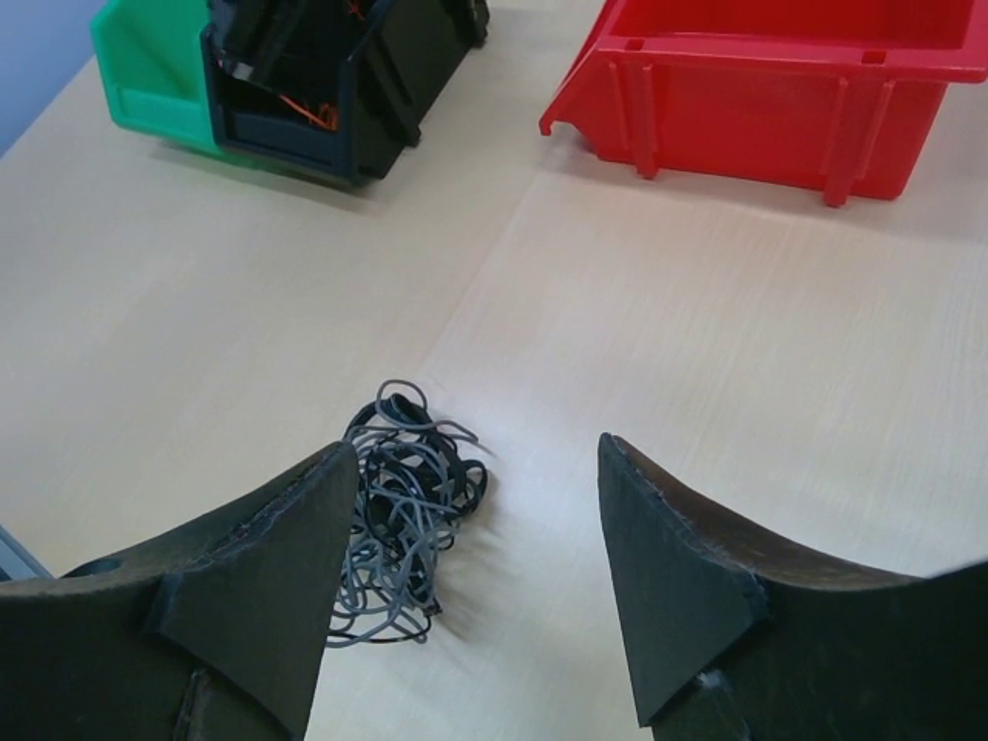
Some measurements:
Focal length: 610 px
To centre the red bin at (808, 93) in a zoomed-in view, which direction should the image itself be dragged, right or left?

Left

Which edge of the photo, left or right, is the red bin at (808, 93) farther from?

Left

